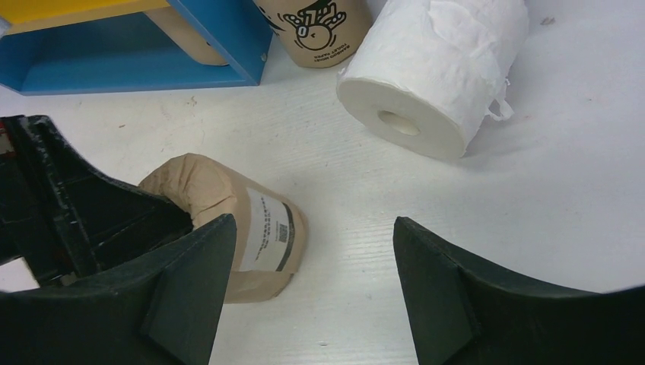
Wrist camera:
Shifting the white roll at pixel [422, 80] which way, right or left in the camera view, would widen the horizontal gap between it and the printed tan roll at pixel [209, 190]? Right.
Sorting the image centre and the white roll at pixel [422, 80] by x ascending, which comes first, the centre or the object? The centre.
With scissors working up from the picture's bottom, which of the printed tan roll at pixel [209, 190] or the white roll at pixel [422, 80] do they reach first? The printed tan roll.
If rows were numbered upward starting from the bottom edge, which of the white roll at pixel [422, 80] or the printed tan roll at pixel [209, 190] would be in a lower-numbered row? The printed tan roll.
